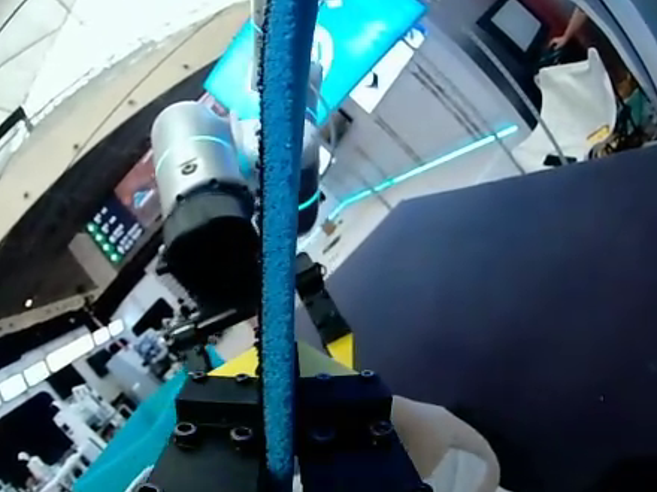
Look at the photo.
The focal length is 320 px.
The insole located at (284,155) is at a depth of 0.05 m.
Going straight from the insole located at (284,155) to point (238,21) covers 6.53 m.
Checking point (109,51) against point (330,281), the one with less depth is point (330,281).
